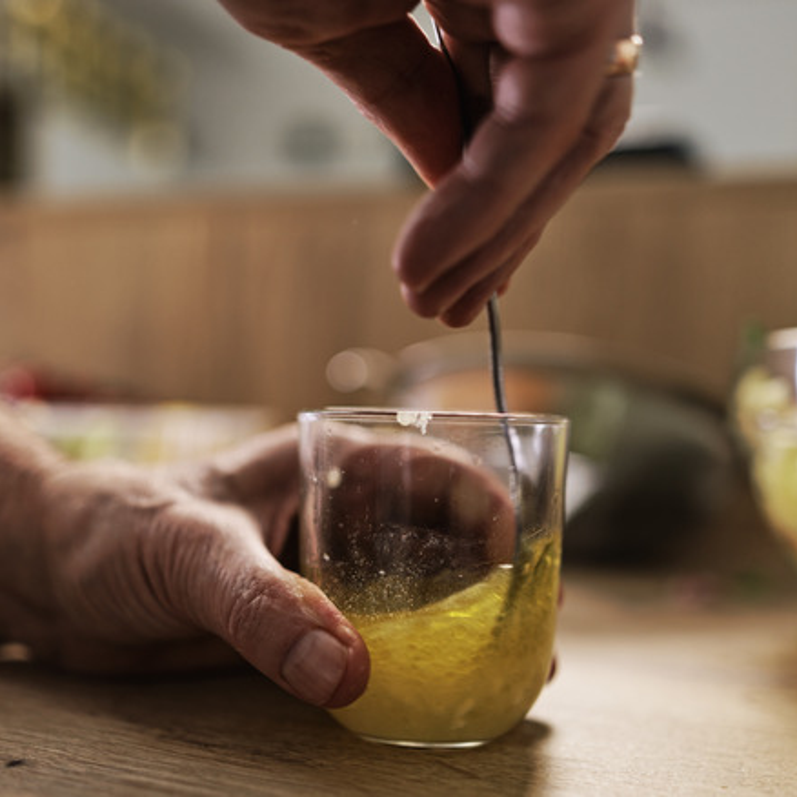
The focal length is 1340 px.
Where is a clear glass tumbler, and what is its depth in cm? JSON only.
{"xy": [437, 563], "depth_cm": 37.0}
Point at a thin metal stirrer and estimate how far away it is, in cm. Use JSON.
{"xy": [494, 366], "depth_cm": 39.4}
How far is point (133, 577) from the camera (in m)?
0.421
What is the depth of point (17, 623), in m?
0.469
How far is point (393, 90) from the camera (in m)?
0.358
